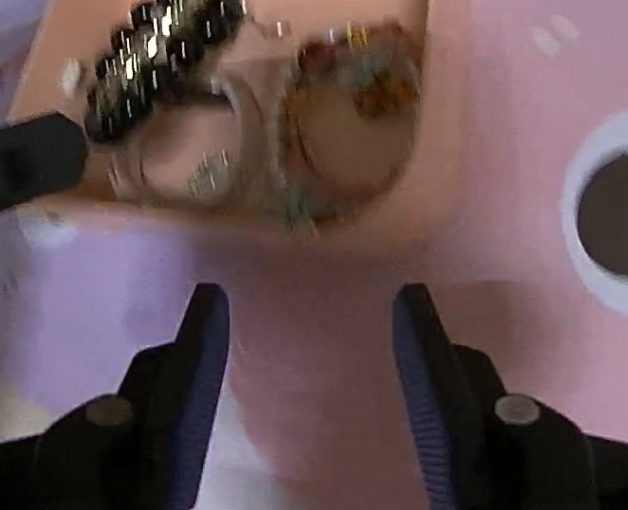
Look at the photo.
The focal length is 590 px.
**Question:** How much distance separates the camera from the point at column 443, row 291 in cm?
**Answer:** About 18.0 cm

**Question:** Which would the camera see as farther away: the point at column 384, row 402 or the point at column 199, row 143?
**Answer:** The point at column 199, row 143

**Question:** How distant is the point at column 581, row 86 from the point at column 199, row 143 in cm?
**Answer:** About 14.8 cm

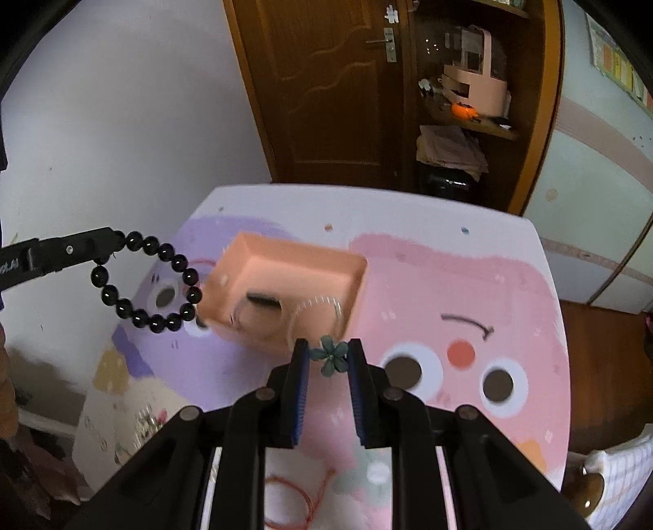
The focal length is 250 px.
**Question:** How much distance separates the camera from the point at column 360, row 315 in cm?
**Answer:** About 27.8 cm

**Question:** Which would the camera see as farther away: the point at column 319, row 278 or the point at column 436, row 326?
**Answer:** The point at column 319, row 278

**Question:** How distant is the point at column 360, row 315 from the point at column 444, row 211 in cm?
**Answer:** About 23.4 cm

